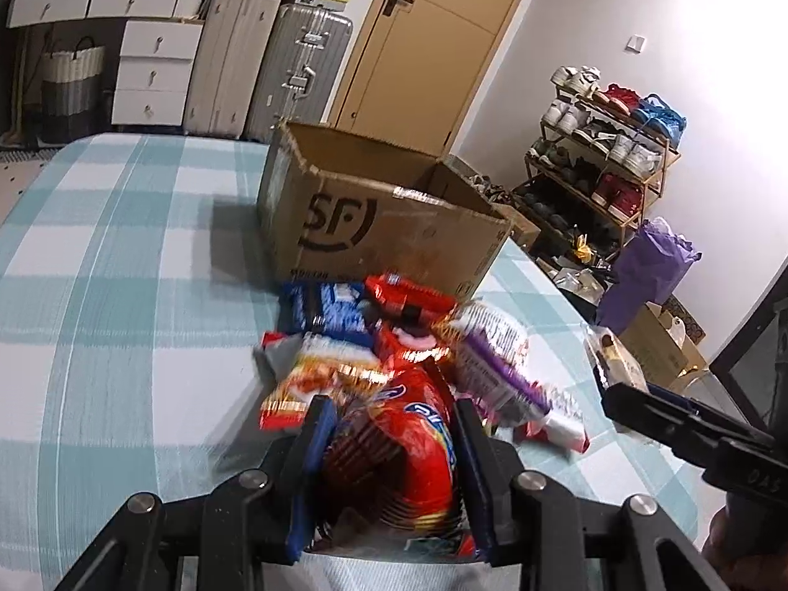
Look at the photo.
(1) To end up at the shoe rack seen at (652, 187), does the red snack bag seen at (418, 304) have to move farther from the camera or closer to it?
[A] farther [B] closer
Solution: [A]
(2) Camera-relative depth: does the SF cardboard box seen at (349, 206) move closer or farther to get to the shoe rack seen at (652, 187)?
[A] farther [B] closer
Solution: [A]
(3) Locate the shoe rack seen at (652, 187) first; is the SF cardboard box seen at (349, 206) on its left or right side in the image?
[A] left [B] right
Solution: [A]
(4) To get to the shoe rack seen at (652, 187) in this view, which way must the red snack bag seen at (418, 304) slide, left or right?
[A] left [B] right
Solution: [B]
(5) Relative to the photo, should the red snack bag seen at (418, 304) be pushed down or up so it arrives at the SF cardboard box seen at (349, 206)?
[A] down [B] up
Solution: [B]
(6) To reach the shoe rack seen at (652, 187) in this image, which way should the red snack bag seen at (418, 304) go vertically?
[A] down [B] up
Solution: [B]
(7) Does the width of the red snack bag seen at (418, 304) exceed 7 cm?
[A] No [B] Yes
Solution: [A]
